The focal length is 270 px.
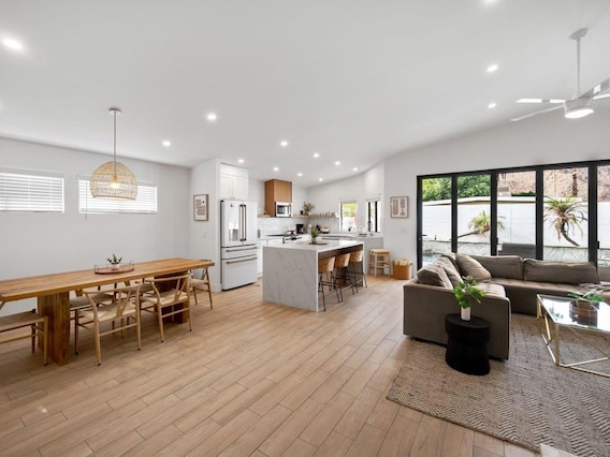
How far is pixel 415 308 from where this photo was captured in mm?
3164

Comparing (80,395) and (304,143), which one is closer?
(80,395)

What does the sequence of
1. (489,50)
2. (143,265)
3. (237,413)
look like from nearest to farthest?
(237,413)
(489,50)
(143,265)

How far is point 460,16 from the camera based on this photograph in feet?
7.98

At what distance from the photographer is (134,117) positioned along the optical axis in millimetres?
3252

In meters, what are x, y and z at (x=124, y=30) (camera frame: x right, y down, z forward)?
(-1.36, -1.49, 1.96)

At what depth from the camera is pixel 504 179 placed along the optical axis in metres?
5.83

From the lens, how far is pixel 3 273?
139 inches

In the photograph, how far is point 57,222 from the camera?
399 centimetres

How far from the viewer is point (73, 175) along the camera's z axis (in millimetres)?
4156

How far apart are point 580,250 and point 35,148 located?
370 inches

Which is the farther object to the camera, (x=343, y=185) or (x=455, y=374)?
(x=343, y=185)

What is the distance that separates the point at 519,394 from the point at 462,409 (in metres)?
0.58

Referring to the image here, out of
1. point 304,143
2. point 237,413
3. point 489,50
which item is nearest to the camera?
point 237,413

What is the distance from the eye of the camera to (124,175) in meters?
3.10

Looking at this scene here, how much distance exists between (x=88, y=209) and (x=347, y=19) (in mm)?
4710

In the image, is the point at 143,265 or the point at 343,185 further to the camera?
the point at 343,185

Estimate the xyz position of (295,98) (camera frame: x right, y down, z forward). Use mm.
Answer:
(-128, -1656, 3392)

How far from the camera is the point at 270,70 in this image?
108 inches

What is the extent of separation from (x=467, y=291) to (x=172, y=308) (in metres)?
3.65

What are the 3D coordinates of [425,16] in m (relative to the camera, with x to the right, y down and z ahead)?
(1.03, -1.83, 2.35)

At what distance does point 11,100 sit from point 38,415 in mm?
2986

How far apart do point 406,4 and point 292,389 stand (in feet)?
10.7
